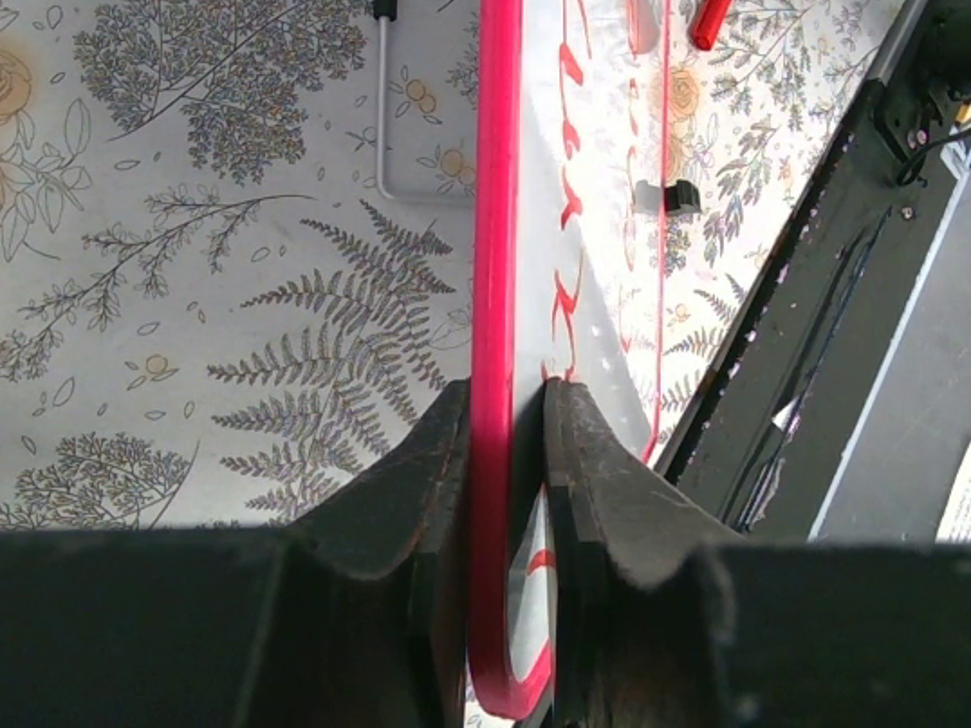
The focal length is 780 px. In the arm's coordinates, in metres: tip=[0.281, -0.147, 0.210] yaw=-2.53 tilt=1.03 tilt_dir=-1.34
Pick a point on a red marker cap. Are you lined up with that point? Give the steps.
Red marker cap: at (715, 6)
Going straight down, the gripper lands at: (268, 368)
Error right in the picture ≈ 0.246 m
Error up in the picture ≈ 0.208 m
Picture right, in the arm's axes = (cos(yaw), sin(yaw)) = (cos(-2.53), sin(-2.53)) = (-0.819, -0.574)
Picture up, in the arm's axes = (-sin(yaw), cos(yaw)) = (0.574, -0.819)
Move = error right × picture right + error up × picture up = 0.246 × (-0.819, -0.574) + 0.208 × (0.574, -0.819) = (-0.082, -0.312) m
New position = tip + move = (0.281, -0.147) + (-0.082, -0.312) = (0.199, -0.459) m
Length of the move = √((-0.082)² + (-0.312)²) = 0.323 m
Lined up (within 0.02 m)? 0.323 ≥ 0.02, so no
